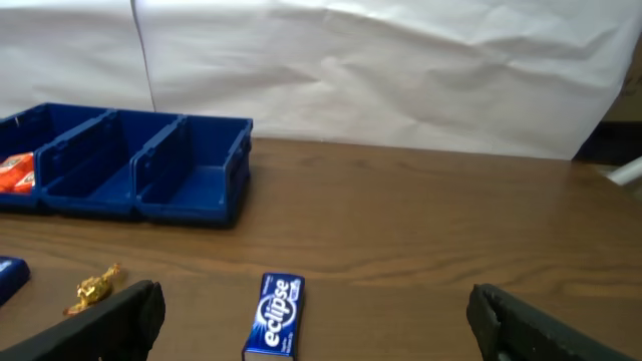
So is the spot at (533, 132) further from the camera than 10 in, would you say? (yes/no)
Yes

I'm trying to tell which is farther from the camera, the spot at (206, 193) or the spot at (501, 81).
The spot at (501, 81)

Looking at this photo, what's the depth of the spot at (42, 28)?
20.2 in

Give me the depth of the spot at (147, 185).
14.2 in

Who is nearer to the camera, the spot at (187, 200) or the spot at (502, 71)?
The spot at (187, 200)

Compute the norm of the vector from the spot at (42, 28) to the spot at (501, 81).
29.7 in

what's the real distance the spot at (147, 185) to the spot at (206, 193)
3.3 in

